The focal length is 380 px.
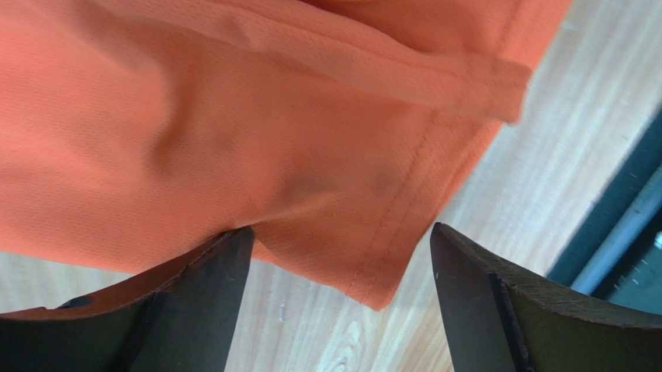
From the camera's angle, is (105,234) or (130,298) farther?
(105,234)

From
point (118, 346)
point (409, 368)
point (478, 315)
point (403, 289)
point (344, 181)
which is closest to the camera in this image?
point (118, 346)

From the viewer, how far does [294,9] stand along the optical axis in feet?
0.350

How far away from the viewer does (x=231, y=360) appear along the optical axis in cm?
20.0

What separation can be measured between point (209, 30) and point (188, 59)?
0.48 inches

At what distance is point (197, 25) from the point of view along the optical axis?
0.358ft

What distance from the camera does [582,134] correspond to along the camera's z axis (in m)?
0.135

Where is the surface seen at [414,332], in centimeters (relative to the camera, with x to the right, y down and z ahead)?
(4.3, 7.5, 19.3)

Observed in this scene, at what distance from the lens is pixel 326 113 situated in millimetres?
126

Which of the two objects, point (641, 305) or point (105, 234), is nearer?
point (105, 234)

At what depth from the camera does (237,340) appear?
19.1cm

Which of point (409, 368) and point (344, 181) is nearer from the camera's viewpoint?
point (344, 181)

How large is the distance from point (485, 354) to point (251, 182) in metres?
0.091

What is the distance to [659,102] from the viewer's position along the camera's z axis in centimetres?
12.9

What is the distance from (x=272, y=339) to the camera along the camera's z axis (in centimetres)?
19.2

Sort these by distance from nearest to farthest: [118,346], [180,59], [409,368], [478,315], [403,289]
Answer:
[118,346], [478,315], [180,59], [403,289], [409,368]

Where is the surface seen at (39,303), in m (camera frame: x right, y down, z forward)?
(-0.132, 0.053, 0.173)

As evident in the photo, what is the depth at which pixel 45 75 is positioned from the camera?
11.7 centimetres

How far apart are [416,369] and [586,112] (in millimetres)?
159

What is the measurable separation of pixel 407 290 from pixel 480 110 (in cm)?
9.1

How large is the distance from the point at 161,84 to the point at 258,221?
0.058 meters

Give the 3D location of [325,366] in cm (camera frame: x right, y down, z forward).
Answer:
(-0.3, 9.9, 20.6)

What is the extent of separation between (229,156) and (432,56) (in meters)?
0.075
